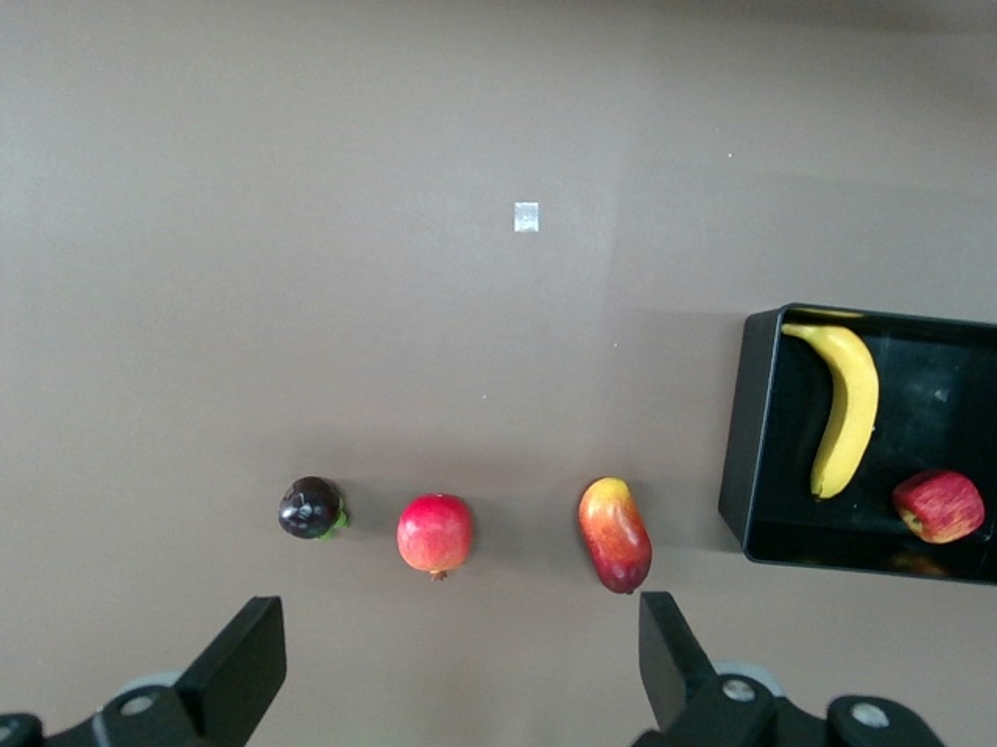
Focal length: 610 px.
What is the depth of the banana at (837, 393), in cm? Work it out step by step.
Physical span ≈ 15.4 cm
Edge pixels: (825, 326), (852, 474)
Apparent span = sqrt((852 - 825)^2 + (474 - 326)^2) = 150 px
Distance from the camera = focal length * physical span / apparent span = 610 * 15.4 / 150 = 62.6 cm
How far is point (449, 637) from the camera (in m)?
0.67
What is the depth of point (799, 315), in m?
0.59
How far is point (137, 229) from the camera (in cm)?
62.4
